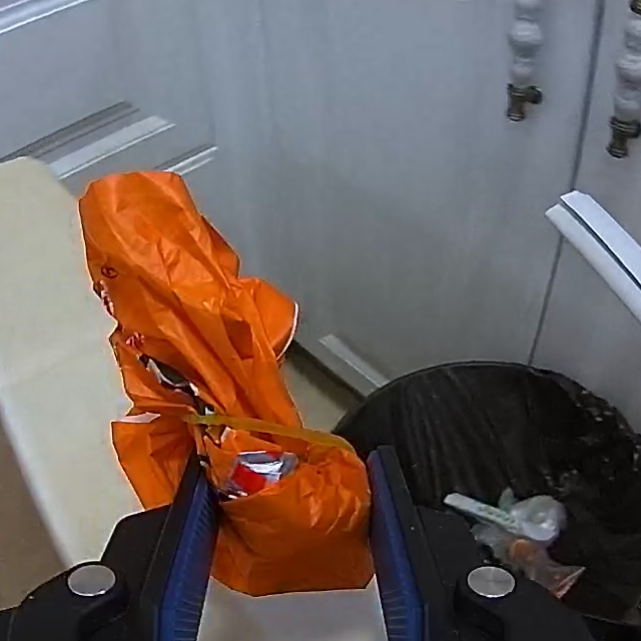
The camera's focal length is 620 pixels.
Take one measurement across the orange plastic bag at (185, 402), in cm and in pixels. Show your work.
Real size ≈ 3.7 cm
Edges: (112, 434), (279, 362)
Apparent size = √((279 - 112)² + (434 - 362)²) = 182 px
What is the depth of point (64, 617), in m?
0.069
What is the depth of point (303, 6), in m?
0.504
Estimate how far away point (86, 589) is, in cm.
7.5
